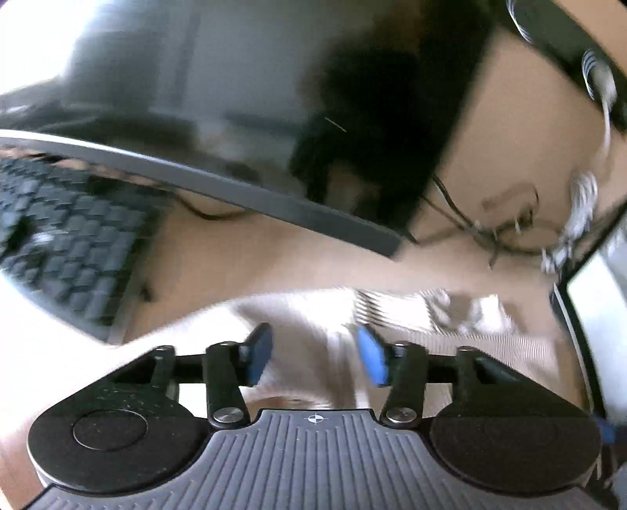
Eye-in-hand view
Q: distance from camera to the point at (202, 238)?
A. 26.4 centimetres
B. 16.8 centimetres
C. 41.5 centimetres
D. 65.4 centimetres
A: A
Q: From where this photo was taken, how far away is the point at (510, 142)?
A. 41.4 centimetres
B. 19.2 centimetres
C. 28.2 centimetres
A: C
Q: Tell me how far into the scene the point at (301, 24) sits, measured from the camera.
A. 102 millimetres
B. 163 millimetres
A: A
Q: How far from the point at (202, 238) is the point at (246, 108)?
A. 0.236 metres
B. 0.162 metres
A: B
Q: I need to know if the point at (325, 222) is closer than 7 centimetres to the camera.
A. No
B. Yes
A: A
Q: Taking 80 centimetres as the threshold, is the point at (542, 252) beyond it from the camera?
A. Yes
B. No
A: B
